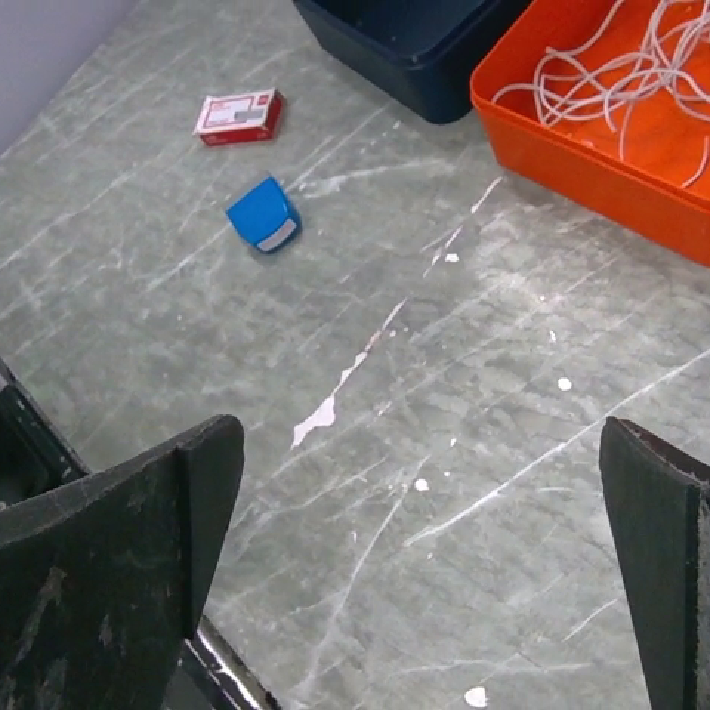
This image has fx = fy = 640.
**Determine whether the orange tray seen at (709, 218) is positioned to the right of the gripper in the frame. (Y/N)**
Y

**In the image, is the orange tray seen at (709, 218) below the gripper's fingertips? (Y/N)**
N

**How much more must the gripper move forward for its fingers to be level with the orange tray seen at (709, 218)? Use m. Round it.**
0.16 metres

